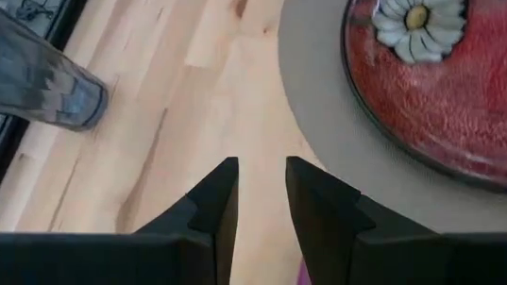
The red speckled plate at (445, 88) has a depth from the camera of 20 centimeters.
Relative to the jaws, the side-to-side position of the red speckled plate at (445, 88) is 13 centimeters right.
